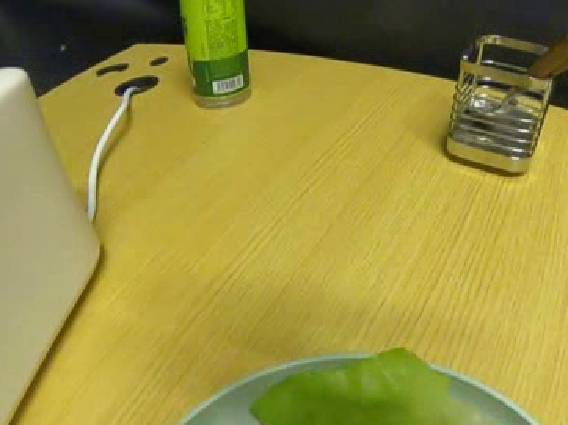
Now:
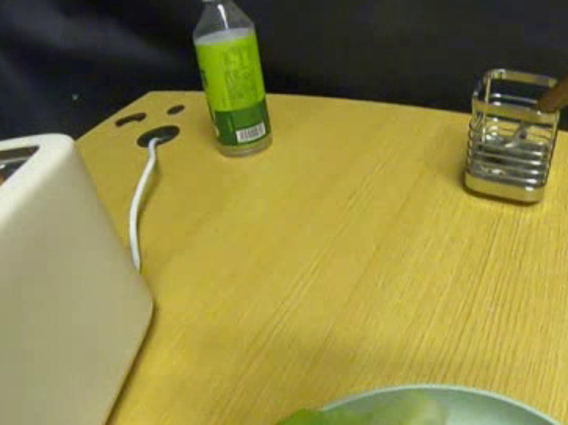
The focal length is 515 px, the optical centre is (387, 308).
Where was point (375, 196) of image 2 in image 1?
[350, 156]
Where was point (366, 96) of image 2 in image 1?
[356, 59]
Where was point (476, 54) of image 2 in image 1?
[472, 21]
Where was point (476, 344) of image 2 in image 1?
[439, 316]
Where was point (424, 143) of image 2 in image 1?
[409, 106]
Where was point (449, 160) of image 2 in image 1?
[432, 124]
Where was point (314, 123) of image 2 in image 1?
[298, 80]
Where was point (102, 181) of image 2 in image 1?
[60, 121]
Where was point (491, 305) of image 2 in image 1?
[461, 275]
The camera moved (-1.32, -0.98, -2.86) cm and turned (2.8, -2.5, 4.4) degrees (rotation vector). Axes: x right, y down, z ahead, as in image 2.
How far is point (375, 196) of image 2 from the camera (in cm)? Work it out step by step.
In image 1: (350, 156)
Lens distortion: too large to triangulate
Estimated depth ≈ 46.7 cm
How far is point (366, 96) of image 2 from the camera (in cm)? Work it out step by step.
In image 1: (356, 59)
Lens distortion: too large to triangulate
Estimated depth ≈ 65.4 cm
